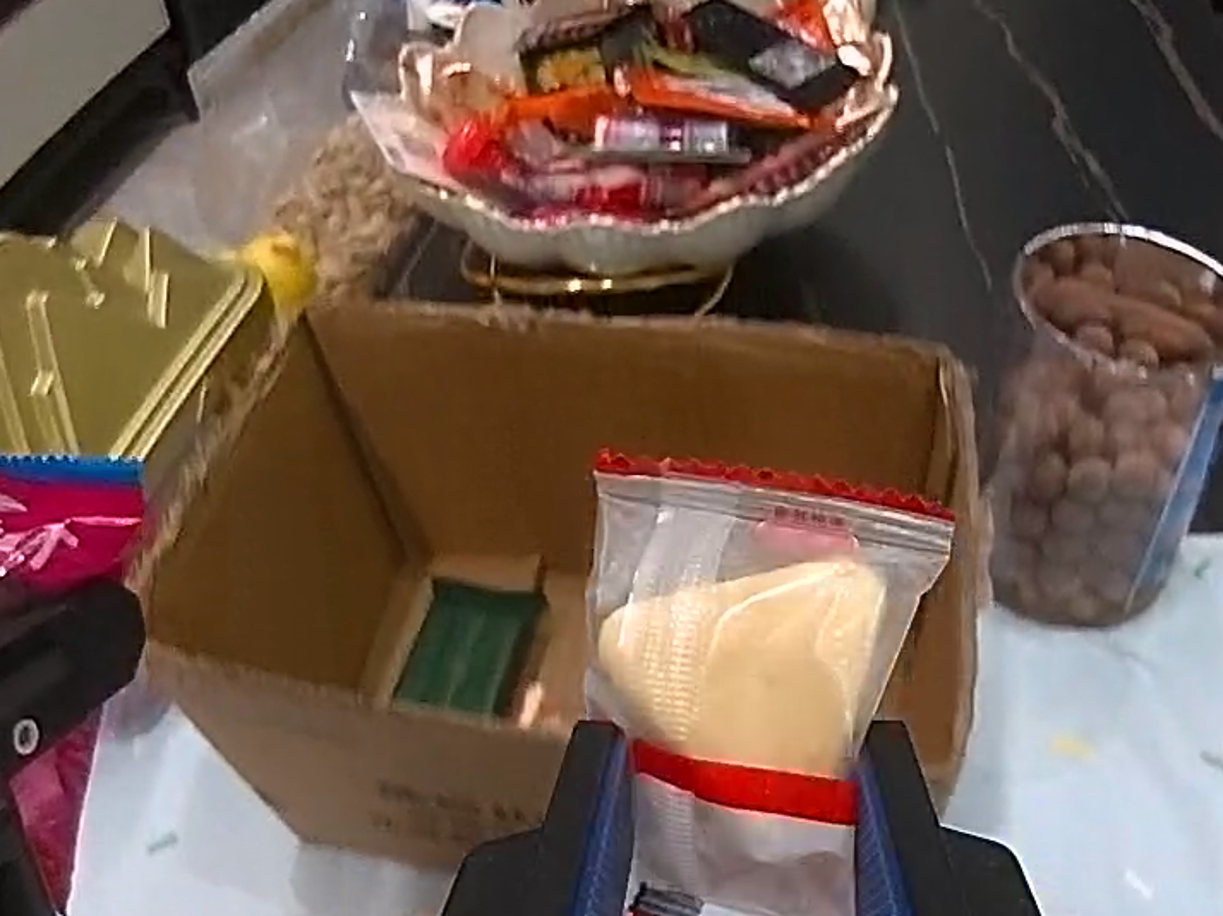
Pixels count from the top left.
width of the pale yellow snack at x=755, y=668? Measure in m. Probably around 0.022m.
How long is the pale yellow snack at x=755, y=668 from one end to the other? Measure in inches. I'd guess 1.3in.
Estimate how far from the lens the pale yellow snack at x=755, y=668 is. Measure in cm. Approximately 11.9cm.
